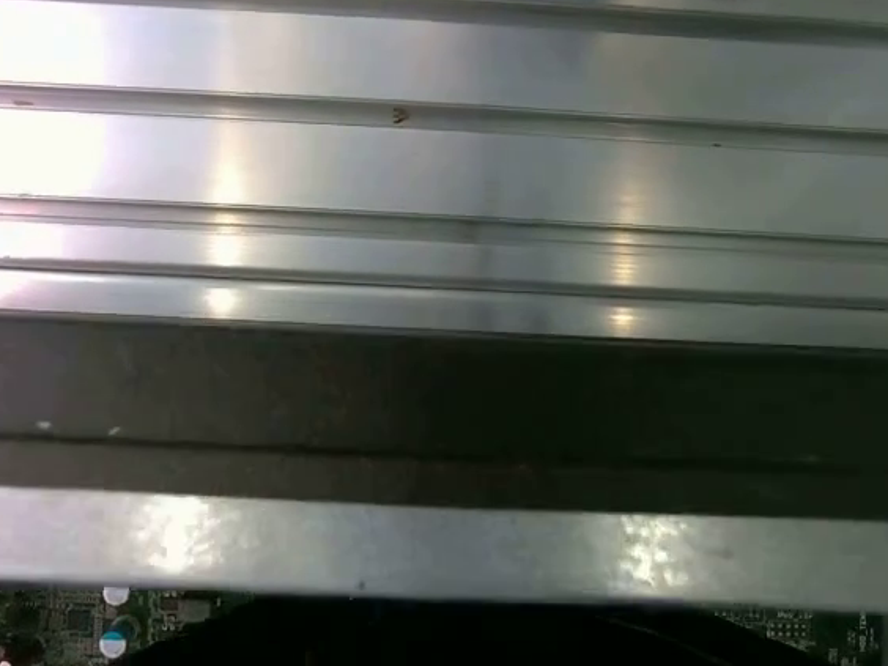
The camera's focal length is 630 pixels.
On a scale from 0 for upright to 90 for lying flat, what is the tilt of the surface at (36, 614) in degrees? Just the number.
87
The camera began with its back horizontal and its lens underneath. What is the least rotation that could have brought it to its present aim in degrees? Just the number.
6
